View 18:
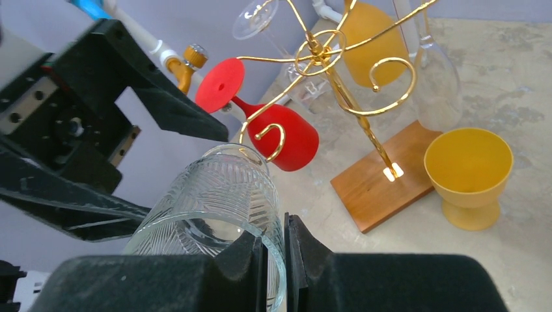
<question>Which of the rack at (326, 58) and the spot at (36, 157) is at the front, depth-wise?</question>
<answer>The spot at (36, 157)</answer>
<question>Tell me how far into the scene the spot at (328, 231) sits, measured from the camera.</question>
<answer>~21.2 inches</answer>
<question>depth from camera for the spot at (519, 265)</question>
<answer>~14.7 inches</answer>
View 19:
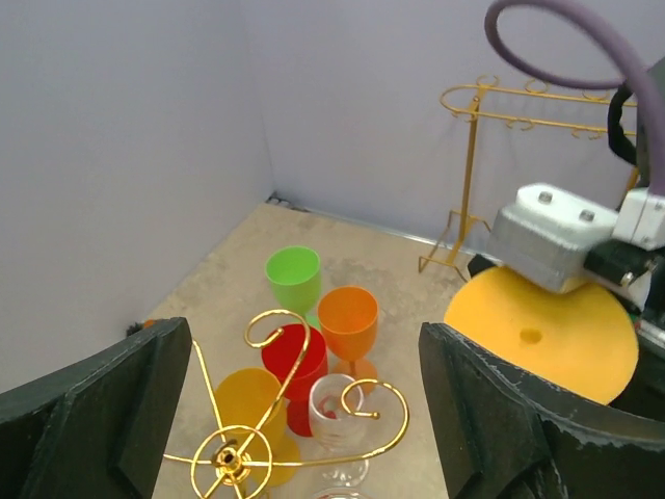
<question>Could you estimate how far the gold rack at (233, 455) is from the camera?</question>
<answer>~11.7 inches</answer>
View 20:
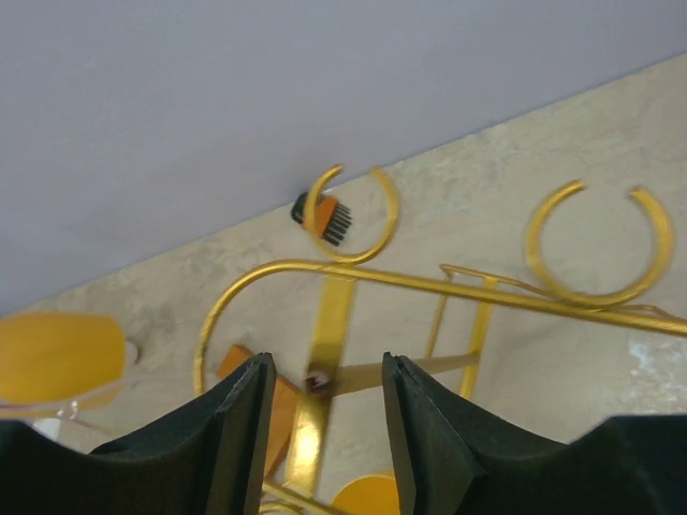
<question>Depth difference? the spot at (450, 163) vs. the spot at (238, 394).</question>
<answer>~16.0 inches</answer>
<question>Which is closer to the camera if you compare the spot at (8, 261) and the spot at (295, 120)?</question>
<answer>The spot at (295, 120)</answer>
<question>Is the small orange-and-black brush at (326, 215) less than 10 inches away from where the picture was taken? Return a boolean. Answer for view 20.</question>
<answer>False</answer>
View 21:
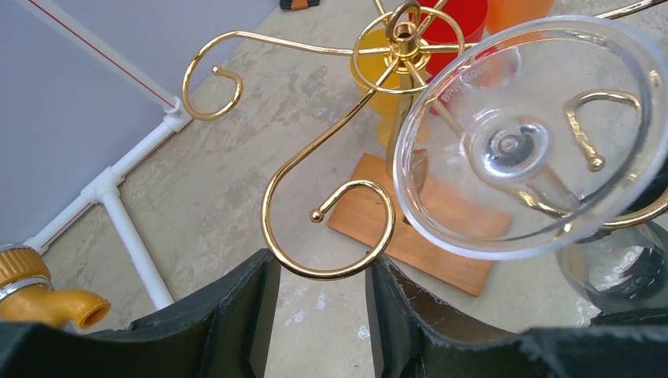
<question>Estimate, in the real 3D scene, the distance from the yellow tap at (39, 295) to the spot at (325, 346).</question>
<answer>~12.6 inches</answer>
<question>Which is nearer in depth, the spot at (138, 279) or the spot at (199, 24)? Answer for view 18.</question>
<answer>The spot at (138, 279)</answer>
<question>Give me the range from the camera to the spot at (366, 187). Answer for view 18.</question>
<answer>~20.3 inches</answer>
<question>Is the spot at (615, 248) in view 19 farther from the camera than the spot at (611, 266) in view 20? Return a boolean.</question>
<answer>False</answer>
